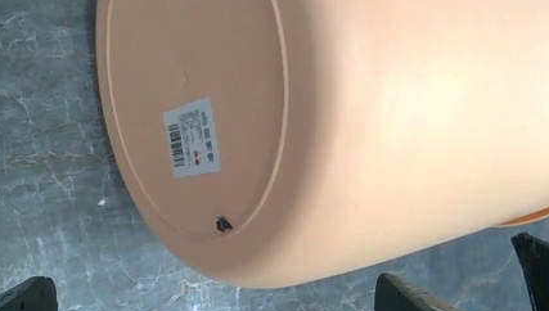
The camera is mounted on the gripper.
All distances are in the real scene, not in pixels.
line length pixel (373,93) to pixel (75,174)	20 centimetres.
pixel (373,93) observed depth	19 centimetres.
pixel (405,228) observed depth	24 centimetres.
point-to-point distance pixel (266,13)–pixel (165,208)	12 centimetres.
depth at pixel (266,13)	20 centimetres.
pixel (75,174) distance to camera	32 centimetres.
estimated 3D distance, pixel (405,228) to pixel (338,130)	7 centimetres.
